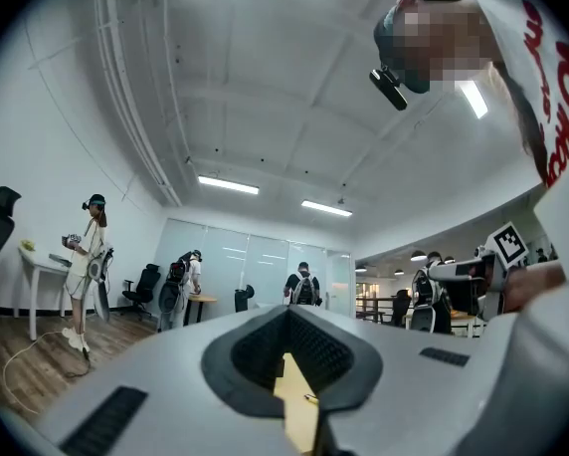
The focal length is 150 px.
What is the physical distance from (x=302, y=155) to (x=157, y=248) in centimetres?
380.2

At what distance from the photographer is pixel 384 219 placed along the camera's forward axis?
355.0cm

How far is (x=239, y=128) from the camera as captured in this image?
2444 mm

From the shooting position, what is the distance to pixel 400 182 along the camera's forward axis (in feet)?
10.387

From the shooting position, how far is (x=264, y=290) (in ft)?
10.553

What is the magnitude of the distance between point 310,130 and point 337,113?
0.559 metres

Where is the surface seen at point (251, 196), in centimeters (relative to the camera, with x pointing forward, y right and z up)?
(396.7, -89.8, 85.0)

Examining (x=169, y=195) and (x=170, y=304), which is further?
(x=169, y=195)

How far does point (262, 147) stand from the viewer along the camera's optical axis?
2827 mm

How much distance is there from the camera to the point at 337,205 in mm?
4036

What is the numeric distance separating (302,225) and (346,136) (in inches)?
94.90

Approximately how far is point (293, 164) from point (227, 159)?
1.443m

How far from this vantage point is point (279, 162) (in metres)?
3.151

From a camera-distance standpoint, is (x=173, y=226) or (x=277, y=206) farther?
(x=277, y=206)

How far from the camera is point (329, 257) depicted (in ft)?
13.105

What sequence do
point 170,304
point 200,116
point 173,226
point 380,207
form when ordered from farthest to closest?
point 380,207, point 173,226, point 200,116, point 170,304

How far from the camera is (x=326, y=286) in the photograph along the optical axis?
3644 millimetres

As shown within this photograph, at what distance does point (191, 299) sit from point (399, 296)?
3470mm

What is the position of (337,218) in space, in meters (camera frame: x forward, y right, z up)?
(4.528, 1.657, 0.301)

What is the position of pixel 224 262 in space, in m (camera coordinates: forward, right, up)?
(3.179, -1.348, -0.764)

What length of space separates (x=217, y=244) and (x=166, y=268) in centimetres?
126.9

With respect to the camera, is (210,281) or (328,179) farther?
(328,179)

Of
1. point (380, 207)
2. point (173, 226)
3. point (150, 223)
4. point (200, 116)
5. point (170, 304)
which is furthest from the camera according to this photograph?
point (380, 207)
